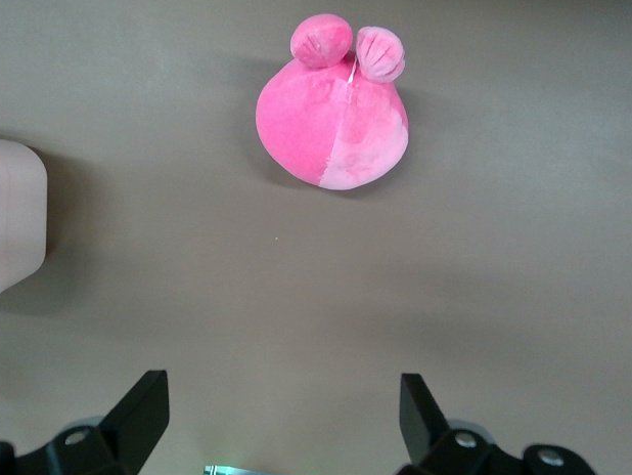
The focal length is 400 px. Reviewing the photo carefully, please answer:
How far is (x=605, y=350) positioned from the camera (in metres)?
0.634

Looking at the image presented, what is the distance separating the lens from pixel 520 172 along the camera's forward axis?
571 millimetres

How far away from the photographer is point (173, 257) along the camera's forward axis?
0.592 meters

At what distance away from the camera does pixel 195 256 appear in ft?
1.943

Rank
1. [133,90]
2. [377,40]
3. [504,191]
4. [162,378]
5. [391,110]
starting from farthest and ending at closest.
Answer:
[504,191] → [133,90] → [391,110] → [377,40] → [162,378]

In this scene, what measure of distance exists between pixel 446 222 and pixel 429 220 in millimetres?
26

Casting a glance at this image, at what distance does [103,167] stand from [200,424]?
43.7 cm

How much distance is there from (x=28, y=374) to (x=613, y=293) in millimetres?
939

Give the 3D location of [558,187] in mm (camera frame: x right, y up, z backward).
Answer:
(356, 73, -577)

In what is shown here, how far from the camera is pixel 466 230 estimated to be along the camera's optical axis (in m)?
0.589

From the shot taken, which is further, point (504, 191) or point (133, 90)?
point (504, 191)

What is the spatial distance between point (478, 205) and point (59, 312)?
25.92 inches

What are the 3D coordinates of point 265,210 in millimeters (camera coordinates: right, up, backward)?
(-74, 40, -579)

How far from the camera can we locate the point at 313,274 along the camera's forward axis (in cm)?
60.1

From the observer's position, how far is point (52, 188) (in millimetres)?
567

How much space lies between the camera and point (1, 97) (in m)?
0.538

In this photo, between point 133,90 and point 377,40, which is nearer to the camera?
point 377,40
